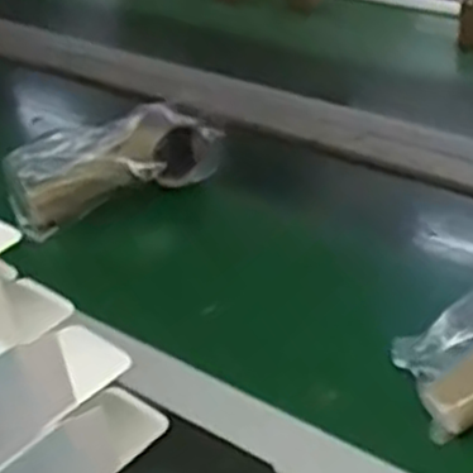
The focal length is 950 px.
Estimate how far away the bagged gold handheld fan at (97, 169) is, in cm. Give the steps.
Edge pixels: (12, 209), (221, 129)
True size ~ 19.5 cm
Apparent size = sqrt((221 - 12)**2 + (209 - 129)**2) = 224 px
Depth = focal length * true size / apparent size = 950 * 19.5 / 224 = 82.7 cm
